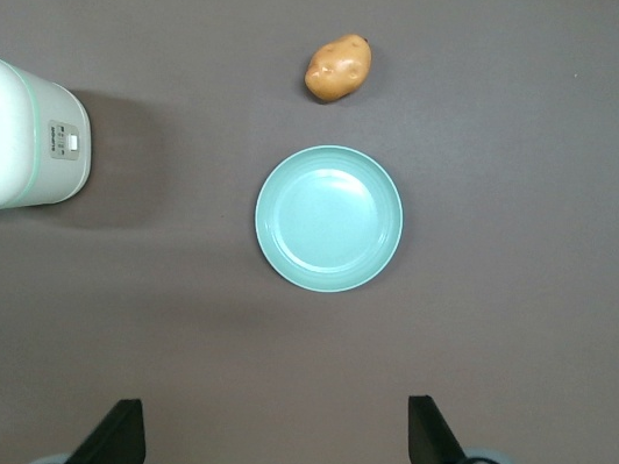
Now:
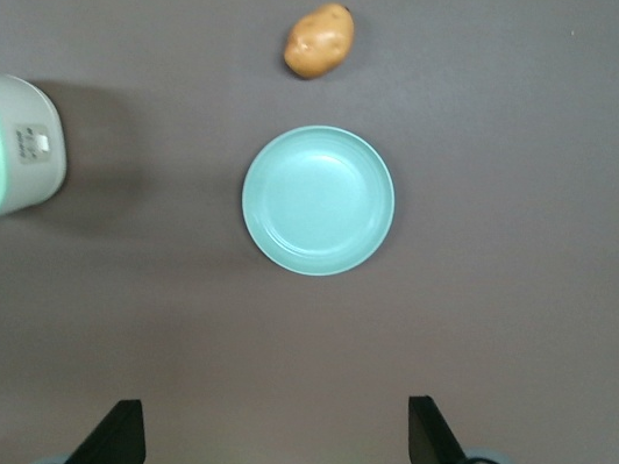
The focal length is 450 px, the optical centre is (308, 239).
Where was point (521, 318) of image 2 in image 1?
[527, 351]
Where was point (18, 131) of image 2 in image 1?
[52, 127]
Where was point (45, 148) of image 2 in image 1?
[74, 147]
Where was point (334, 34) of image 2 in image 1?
[353, 61]
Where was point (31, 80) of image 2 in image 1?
[69, 89]
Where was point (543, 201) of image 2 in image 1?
[549, 233]
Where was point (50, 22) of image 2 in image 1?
[92, 38]
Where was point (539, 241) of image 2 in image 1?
[544, 272]
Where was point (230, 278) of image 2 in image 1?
[237, 291]
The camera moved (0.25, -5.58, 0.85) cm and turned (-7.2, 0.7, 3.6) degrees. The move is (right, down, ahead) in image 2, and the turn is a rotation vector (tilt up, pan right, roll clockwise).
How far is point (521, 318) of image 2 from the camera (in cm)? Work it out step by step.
Same point in image 1: (527, 351)
Lens distortion: small
With the camera's turn undone = (527, 351) rotated by (7.2, -0.7, -3.6) degrees = (520, 279)
Shift in y = 279 - 318 = -39 px
Pixels from centre = 279 - 239 = 40 px
Depth = (focal length · move down - pixels from centre · move ahead) / shift = (450 · (-5.58) - 40 · 0.85) / (-39) = (-2511 - 34) / (-39) = -2545 / (-39) = 65.3 cm
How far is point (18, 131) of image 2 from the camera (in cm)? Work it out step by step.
Same point in image 1: (52, 127)
Lens distortion: small
With the camera's turn undone = (52, 127) rotated by (7.2, -0.7, -3.6) degrees = (26, 81)
Shift in y = 81 - 131 = -50 px
Pixels from centre = 81 - 239 = -158 px
Depth = (focal length · move down - pixels from centre · move ahead) / shift = (450 · (-5.58) - (-158) · 0.85) / (-50) = (-2511 - (-134.3)) / (-50) = -2376.7 / (-50) = 47.5 cm
